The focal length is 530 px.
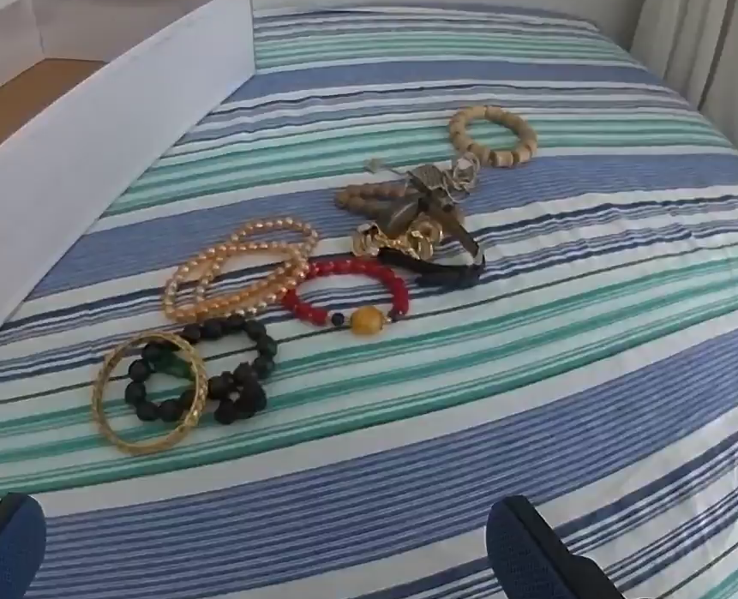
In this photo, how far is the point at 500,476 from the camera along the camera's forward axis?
25.8 centimetres

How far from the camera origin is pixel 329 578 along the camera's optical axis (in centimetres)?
21.6

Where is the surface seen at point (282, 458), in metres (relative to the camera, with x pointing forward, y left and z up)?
(0.253, 0.042, -0.079)

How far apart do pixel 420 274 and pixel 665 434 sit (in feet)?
0.61

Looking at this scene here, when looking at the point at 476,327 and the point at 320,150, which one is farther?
the point at 320,150

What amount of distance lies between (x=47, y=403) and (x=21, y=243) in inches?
4.19

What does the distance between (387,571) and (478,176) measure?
308 millimetres

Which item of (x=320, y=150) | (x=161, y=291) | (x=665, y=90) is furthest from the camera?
(x=665, y=90)

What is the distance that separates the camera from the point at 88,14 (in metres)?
0.48

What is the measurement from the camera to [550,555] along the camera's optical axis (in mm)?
87

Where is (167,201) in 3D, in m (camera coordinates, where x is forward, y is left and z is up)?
(0.367, 0.146, 0.075)

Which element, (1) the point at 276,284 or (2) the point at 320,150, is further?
(2) the point at 320,150

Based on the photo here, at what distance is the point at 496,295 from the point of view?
0.34 meters

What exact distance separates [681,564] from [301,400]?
0.23 meters

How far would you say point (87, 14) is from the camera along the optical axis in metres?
0.48

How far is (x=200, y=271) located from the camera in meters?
0.33

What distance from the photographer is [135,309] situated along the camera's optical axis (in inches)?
11.82

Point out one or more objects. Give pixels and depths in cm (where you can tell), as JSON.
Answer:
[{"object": "long white cardboard box", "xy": [63, 142], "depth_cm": 28.9}, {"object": "peach pearl strand", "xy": [243, 266]}, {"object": "wooden bead bracelet", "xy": [493, 134]}, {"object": "gold bangle", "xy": [153, 392]}, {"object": "red bead bracelet", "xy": [350, 294]}]
